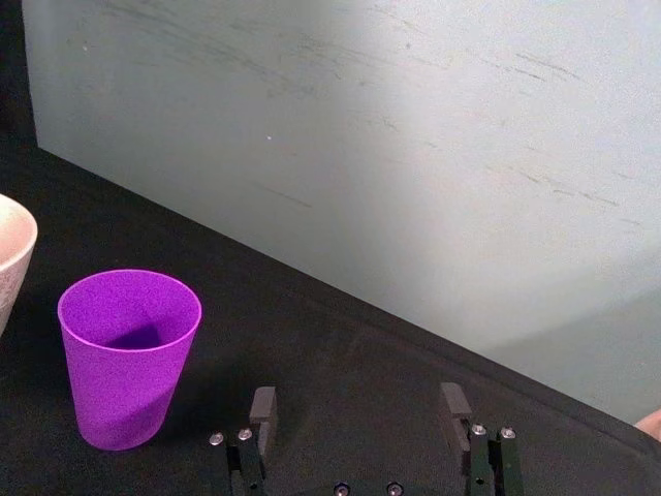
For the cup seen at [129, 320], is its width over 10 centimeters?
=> No
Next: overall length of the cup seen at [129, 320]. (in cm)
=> It comes to about 9.9 centimeters.
